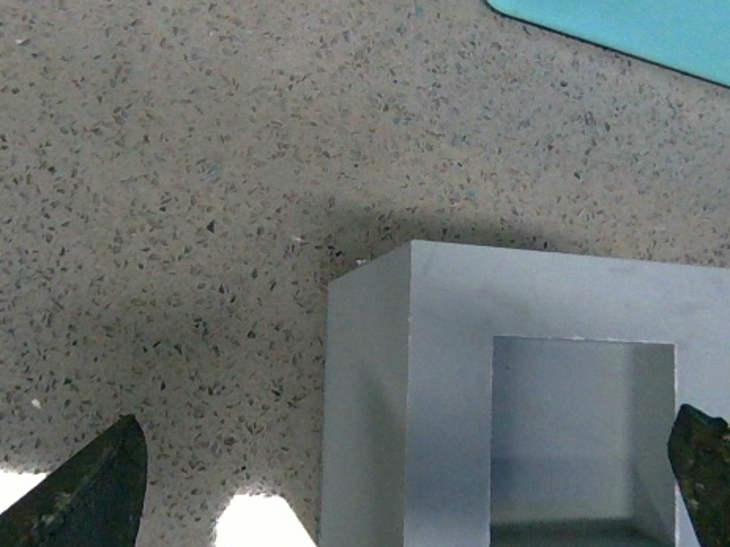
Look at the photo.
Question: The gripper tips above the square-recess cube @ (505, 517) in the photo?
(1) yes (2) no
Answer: 1

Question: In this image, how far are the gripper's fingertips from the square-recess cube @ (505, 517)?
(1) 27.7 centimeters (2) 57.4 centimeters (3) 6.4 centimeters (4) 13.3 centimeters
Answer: 3

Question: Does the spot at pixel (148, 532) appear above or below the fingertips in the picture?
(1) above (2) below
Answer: 2

